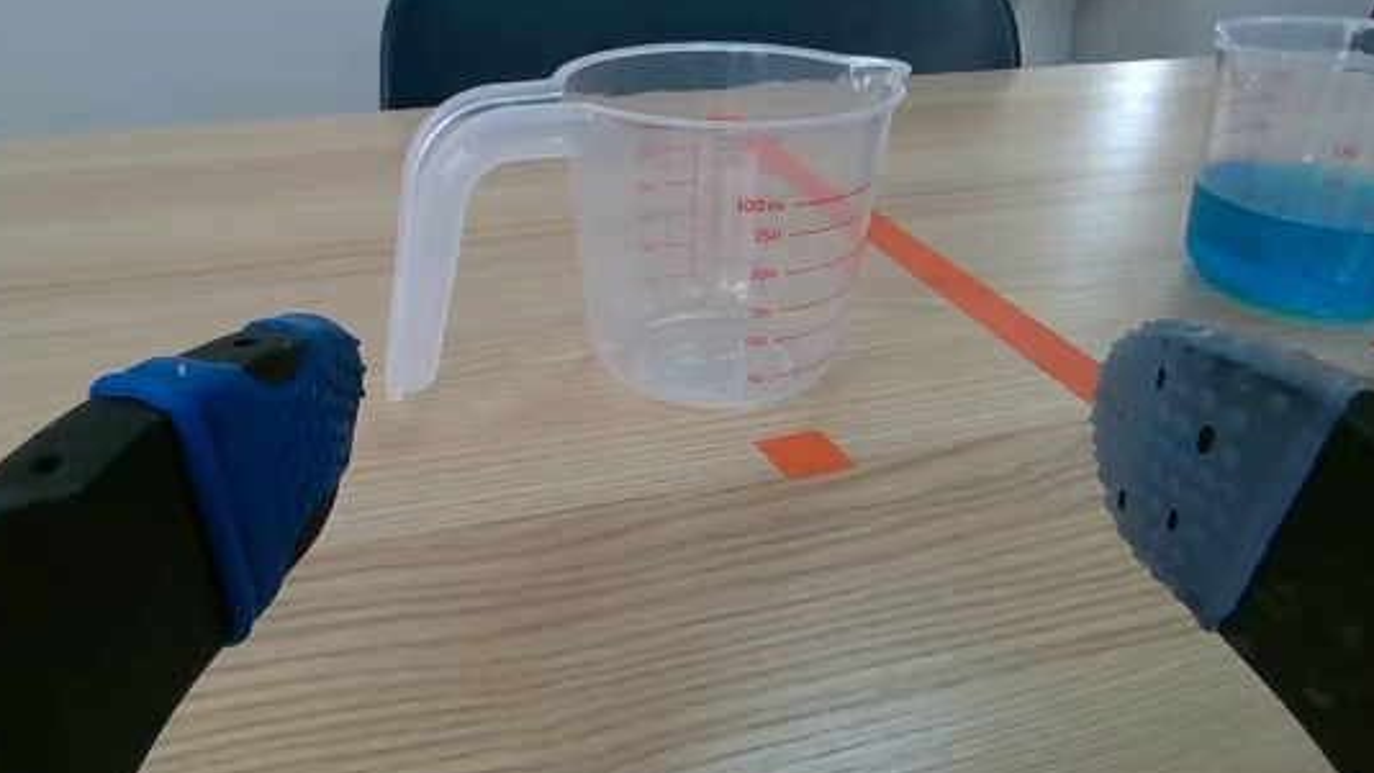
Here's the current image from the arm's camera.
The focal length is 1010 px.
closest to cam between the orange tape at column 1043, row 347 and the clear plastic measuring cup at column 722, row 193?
the clear plastic measuring cup

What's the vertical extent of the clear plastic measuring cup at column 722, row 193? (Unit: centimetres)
8.9 cm

